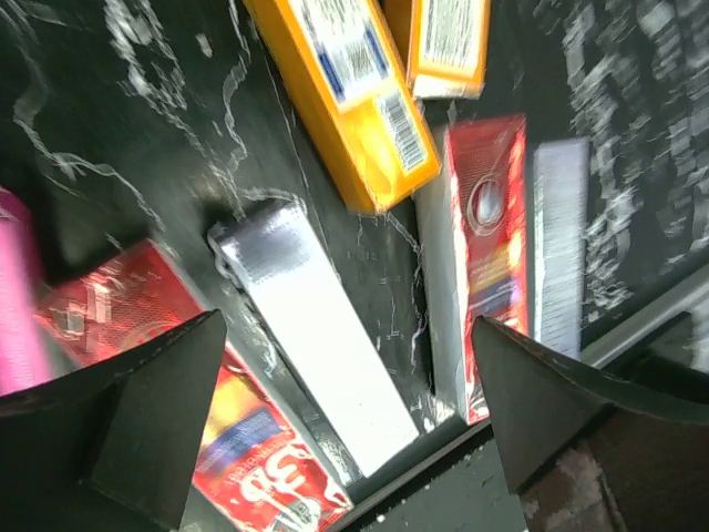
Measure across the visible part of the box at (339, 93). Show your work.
True span ≈ 5.8 cm
Endpoints: (299, 113), (400, 64)
Span in the image = √((400 - 299)² + (113 - 64)²) = 112 px
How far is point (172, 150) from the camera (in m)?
0.217
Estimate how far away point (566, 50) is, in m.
0.317
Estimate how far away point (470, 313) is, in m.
0.270
